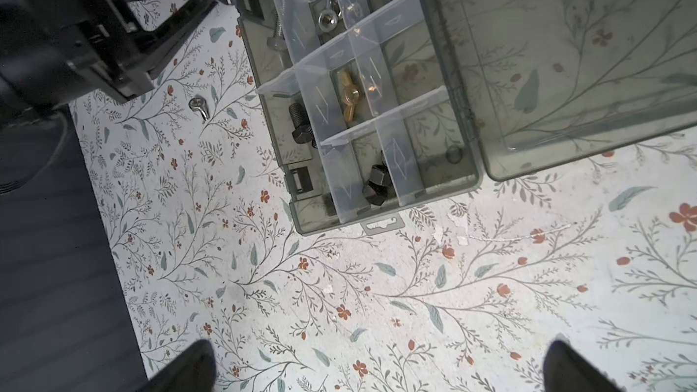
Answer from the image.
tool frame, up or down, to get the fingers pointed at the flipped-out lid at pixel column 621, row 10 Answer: Move the gripper up.
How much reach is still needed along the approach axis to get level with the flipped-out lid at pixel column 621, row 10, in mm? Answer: 195 mm from the fingertips.
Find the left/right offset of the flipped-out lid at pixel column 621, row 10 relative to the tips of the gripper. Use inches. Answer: It's 6.9 in to the right.
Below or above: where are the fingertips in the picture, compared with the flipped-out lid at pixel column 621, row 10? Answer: The fingertips appear below the flipped-out lid at pixel column 621, row 10 in the picture.
